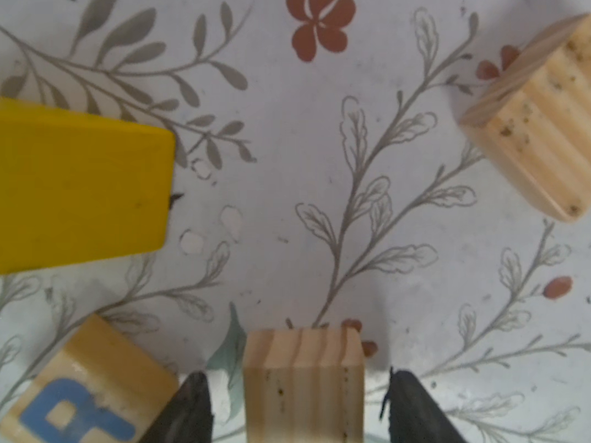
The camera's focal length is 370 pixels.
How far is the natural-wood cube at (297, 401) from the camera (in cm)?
8.8
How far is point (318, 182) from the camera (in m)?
0.094
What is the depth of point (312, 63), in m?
0.088
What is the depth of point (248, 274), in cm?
9.8
